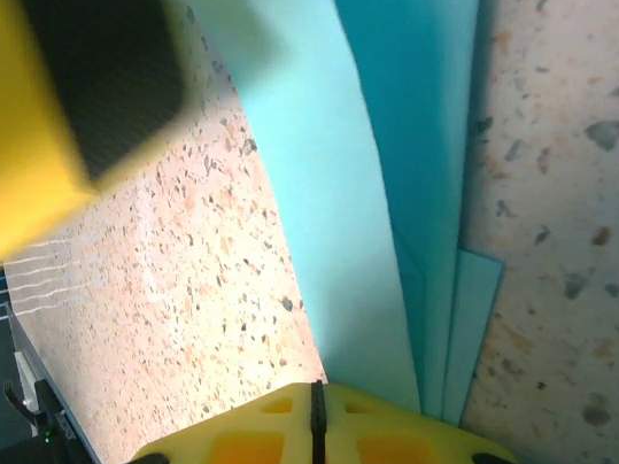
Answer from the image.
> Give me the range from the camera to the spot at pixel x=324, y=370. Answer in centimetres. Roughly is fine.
roughly 9 cm
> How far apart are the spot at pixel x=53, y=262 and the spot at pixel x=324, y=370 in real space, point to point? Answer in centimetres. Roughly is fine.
roughly 28 cm
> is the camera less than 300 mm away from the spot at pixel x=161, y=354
yes
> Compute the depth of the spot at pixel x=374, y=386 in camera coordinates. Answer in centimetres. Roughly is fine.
roughly 8 cm
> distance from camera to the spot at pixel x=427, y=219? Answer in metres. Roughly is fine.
roughly 0.07 m
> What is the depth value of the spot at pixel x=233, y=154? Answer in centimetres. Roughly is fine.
roughly 11 cm
